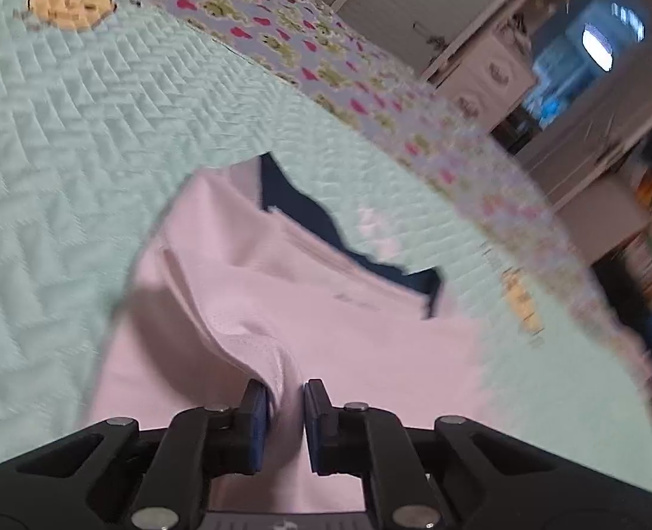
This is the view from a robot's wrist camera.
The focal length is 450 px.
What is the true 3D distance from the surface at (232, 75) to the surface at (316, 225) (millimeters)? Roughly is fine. Around 195 mm.
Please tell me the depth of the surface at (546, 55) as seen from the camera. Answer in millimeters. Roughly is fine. Around 3918 mm.
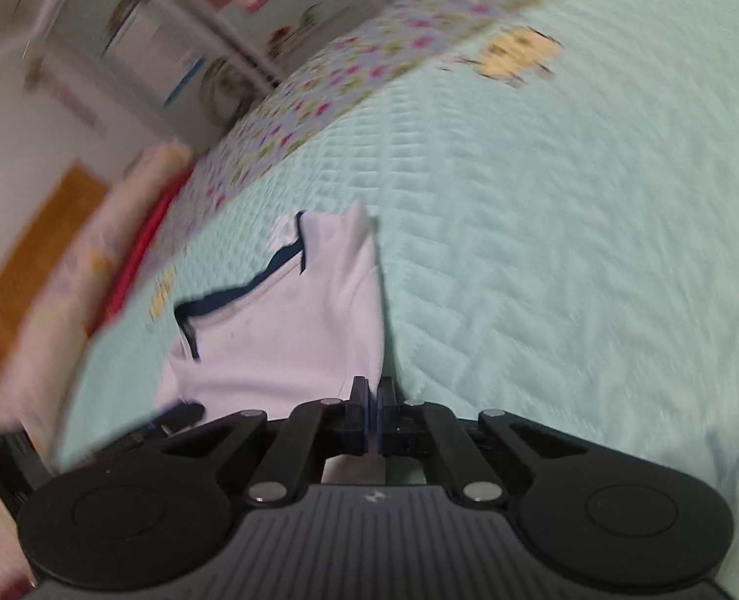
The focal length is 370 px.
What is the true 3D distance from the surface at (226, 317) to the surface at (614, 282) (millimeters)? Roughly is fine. Around 290 mm.
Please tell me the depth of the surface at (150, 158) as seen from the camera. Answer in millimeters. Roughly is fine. Around 1169 mm.
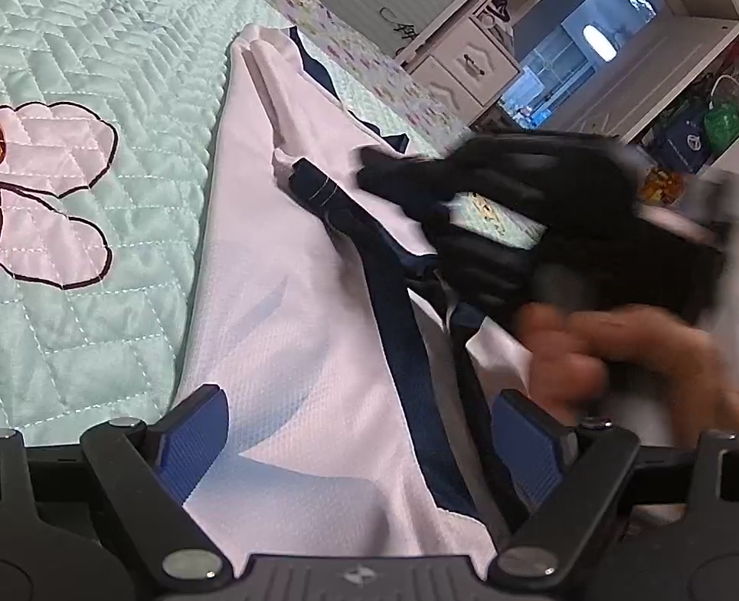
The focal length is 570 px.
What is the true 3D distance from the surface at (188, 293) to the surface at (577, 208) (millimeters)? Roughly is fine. Around 157 mm.
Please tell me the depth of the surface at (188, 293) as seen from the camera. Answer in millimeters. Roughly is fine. Around 180 mm.
